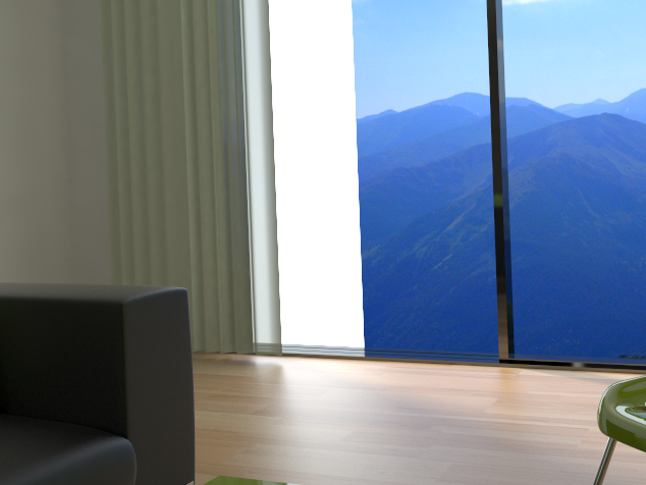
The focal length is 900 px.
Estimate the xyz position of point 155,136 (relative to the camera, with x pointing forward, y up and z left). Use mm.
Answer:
(4626, 542, 848)

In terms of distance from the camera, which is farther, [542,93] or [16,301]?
[542,93]

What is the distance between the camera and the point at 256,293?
4.39 metres

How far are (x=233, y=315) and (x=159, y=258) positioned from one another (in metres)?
0.50

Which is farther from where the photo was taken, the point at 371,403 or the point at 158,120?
the point at 158,120

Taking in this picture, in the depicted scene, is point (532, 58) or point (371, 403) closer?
point (371, 403)

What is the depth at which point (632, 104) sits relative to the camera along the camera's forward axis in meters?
9.51

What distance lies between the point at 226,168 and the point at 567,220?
626 centimetres

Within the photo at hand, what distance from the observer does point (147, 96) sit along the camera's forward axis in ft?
15.1

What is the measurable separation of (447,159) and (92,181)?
19.1 feet

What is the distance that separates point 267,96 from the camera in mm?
4299

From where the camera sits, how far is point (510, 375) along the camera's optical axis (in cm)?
383

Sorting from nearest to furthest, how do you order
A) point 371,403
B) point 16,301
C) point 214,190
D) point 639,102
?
point 16,301, point 371,403, point 214,190, point 639,102

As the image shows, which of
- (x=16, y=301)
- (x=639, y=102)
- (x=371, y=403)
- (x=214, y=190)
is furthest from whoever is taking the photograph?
(x=639, y=102)

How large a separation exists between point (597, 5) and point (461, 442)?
7.80 metres

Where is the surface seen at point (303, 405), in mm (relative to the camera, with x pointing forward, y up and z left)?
(3521, -621, 74)

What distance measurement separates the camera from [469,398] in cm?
348

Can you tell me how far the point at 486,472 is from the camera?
2.63 meters

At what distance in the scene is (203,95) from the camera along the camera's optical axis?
447 cm

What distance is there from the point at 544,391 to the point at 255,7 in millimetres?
2220

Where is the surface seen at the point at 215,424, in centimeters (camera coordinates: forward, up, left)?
(331, -65, 38)

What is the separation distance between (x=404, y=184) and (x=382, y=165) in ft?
1.08

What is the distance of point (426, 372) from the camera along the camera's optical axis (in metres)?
3.98
